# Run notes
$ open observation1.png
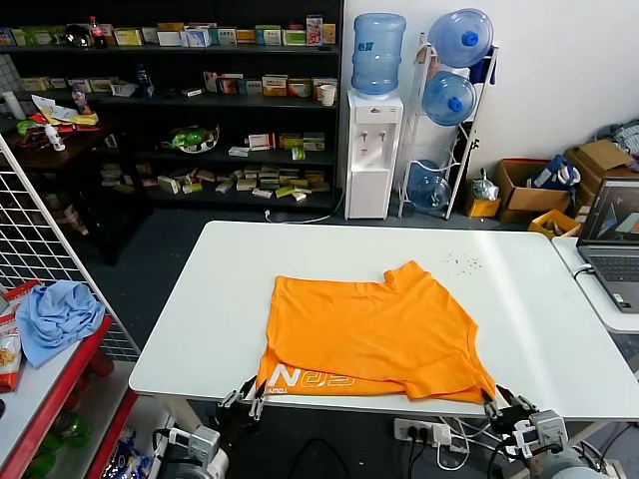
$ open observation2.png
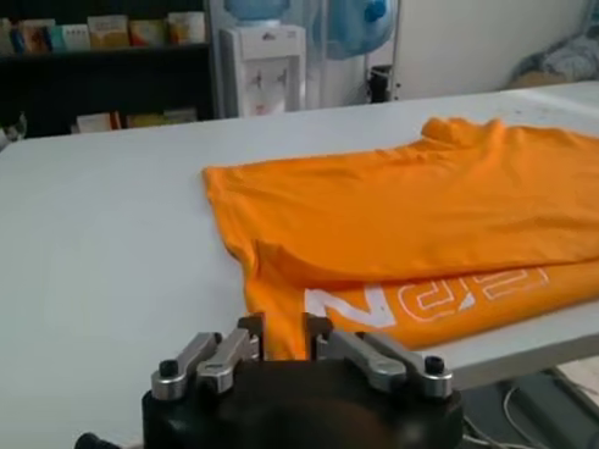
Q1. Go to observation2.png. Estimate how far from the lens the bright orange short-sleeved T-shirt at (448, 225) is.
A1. 38.4 centimeters

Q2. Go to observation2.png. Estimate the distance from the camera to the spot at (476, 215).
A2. 39.9 centimeters

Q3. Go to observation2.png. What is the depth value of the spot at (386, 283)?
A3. 31.1 centimeters

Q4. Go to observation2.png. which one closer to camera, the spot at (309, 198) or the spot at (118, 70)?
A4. the spot at (309, 198)

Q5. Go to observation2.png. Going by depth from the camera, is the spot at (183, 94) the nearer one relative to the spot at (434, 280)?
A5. no

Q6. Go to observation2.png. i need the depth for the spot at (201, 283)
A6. 31.3 centimeters

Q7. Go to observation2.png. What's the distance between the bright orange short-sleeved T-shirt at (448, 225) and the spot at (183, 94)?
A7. 173.6 centimeters

